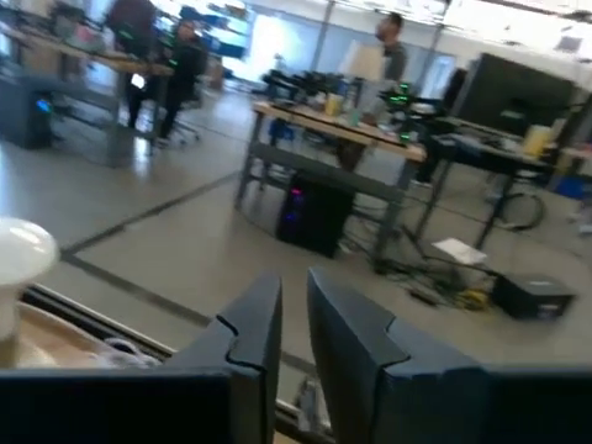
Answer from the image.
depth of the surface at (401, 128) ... 3.085 m
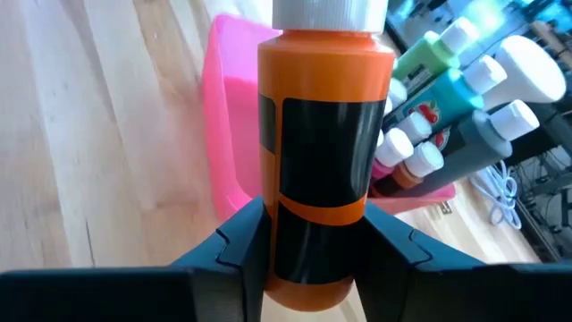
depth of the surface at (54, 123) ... 0.213 m
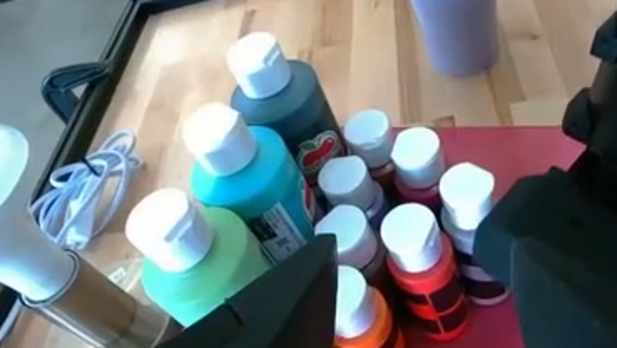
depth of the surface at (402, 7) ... 0.537 m
